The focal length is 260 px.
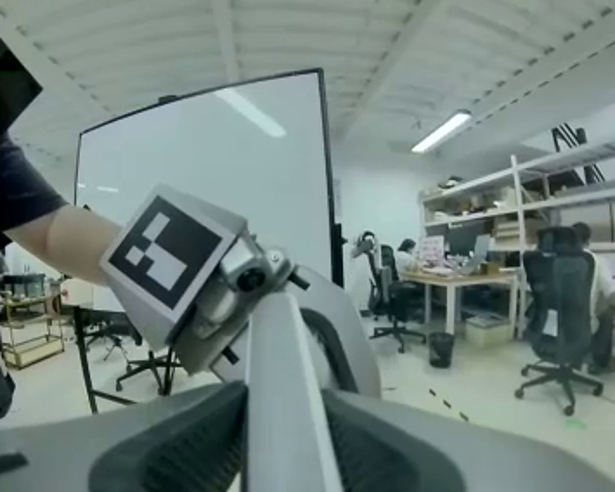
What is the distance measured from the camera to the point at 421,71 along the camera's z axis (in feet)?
8.141

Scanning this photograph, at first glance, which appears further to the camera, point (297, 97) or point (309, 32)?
point (309, 32)

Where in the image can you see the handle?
(286, 402)

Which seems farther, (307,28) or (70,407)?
(307,28)

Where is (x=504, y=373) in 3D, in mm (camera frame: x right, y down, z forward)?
(1663, 1032, 1795)

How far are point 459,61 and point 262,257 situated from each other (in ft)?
10.786

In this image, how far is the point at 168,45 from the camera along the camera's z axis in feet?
5.937

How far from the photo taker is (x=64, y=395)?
1.351 m

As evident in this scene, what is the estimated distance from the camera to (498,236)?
2.826 meters

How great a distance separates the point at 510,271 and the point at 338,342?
10.494ft

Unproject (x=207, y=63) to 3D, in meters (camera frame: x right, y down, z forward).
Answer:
(-0.943, -1.808, 2.152)

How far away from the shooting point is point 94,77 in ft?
6.218

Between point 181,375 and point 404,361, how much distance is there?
6.731 ft

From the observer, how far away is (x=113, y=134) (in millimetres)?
953

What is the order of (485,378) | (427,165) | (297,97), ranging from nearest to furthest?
(297,97)
(485,378)
(427,165)

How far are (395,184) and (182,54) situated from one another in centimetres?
352.4

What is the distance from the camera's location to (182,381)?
1882mm

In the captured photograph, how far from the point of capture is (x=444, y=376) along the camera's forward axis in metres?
1.910
